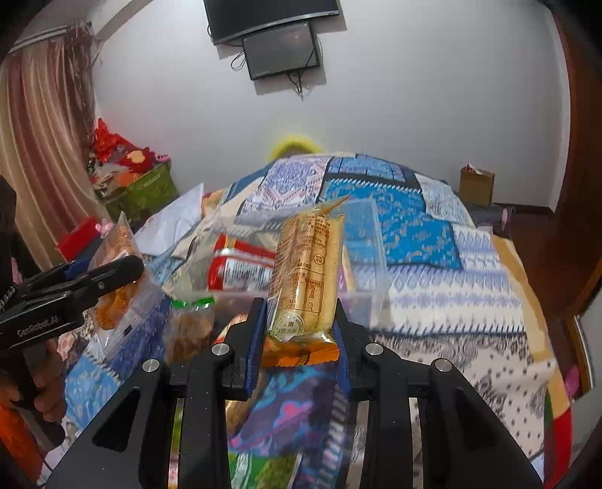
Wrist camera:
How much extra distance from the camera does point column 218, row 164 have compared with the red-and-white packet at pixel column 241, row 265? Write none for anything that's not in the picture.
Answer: About 1.214 m.
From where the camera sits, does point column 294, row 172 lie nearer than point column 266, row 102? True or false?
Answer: True.
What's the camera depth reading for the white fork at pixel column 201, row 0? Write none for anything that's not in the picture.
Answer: none
